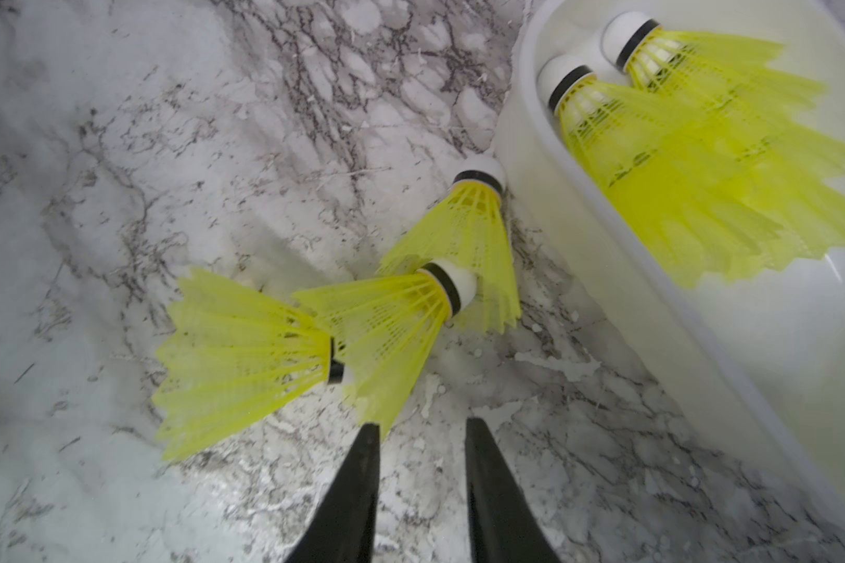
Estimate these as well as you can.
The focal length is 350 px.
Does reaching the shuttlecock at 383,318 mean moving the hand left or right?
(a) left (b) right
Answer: a
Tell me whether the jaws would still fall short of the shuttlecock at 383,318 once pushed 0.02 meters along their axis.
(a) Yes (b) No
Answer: a
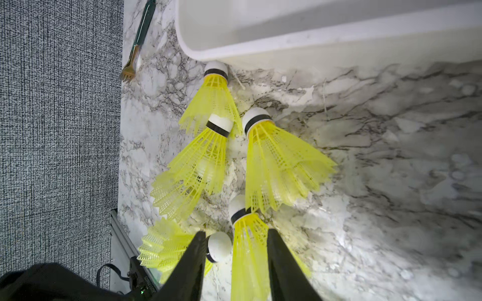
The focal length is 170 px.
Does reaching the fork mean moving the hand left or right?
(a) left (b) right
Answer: a
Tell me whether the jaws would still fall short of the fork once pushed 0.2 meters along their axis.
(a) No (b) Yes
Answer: b
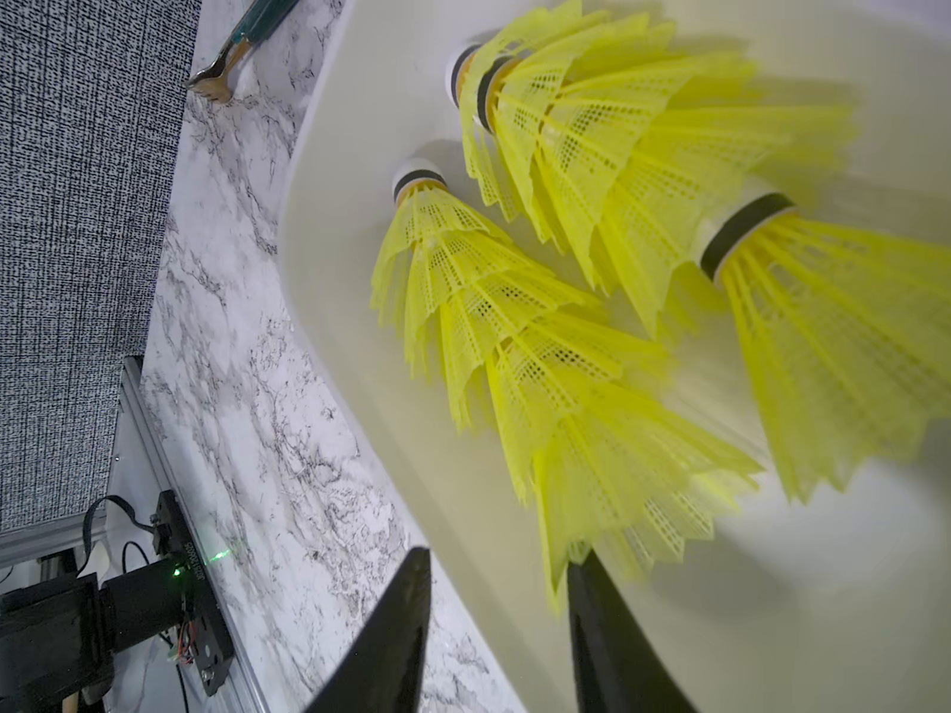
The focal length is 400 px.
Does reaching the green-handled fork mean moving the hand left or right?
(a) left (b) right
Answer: a
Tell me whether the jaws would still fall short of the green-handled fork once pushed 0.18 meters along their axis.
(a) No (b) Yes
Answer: b
